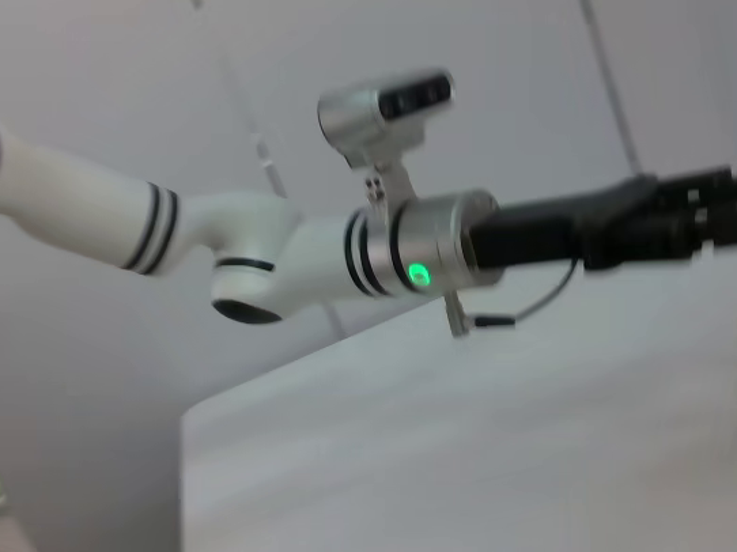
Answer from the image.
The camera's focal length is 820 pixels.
<question>Who's closer to the camera, the spot at pixel (647,352) or the spot at pixel (373,184)? Answer in a sentence.</question>
<answer>Measured from the camera, the closer of the spot at pixel (647,352) and the spot at pixel (373,184) is the spot at pixel (373,184).</answer>
